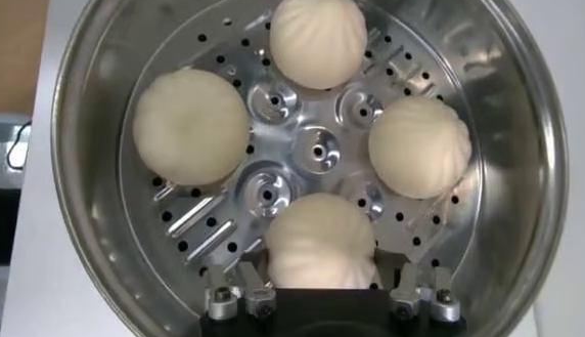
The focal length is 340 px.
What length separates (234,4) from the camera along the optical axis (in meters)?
0.274

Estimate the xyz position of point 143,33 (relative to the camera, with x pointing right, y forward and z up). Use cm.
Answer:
(-10.1, 23.5, 9.1)

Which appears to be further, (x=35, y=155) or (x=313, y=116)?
(x=35, y=155)

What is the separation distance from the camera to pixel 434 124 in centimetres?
23.2

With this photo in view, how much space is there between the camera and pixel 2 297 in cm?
75.7

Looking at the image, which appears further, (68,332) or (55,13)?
(55,13)

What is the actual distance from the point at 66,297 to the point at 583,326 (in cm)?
60.6

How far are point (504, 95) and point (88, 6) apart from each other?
0.273m

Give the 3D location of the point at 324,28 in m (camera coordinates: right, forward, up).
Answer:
(0.023, 0.240, 0.098)

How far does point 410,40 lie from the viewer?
279mm

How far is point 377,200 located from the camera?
0.268 meters

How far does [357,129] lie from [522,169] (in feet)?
0.396

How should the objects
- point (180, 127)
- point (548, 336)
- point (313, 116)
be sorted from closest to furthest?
point (180, 127) < point (313, 116) < point (548, 336)

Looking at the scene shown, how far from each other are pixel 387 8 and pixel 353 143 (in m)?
0.118

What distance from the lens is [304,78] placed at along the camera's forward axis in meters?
0.257

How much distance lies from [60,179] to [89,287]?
231 mm

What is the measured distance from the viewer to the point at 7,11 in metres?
1.162

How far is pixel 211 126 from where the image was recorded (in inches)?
9.09

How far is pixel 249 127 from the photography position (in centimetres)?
25.0

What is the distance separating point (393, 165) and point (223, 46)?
6.30 inches

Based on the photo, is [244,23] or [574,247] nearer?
[244,23]

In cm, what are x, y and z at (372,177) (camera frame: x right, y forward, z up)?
(6.3, 26.2, -0.7)

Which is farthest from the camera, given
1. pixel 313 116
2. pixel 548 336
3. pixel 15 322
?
pixel 548 336
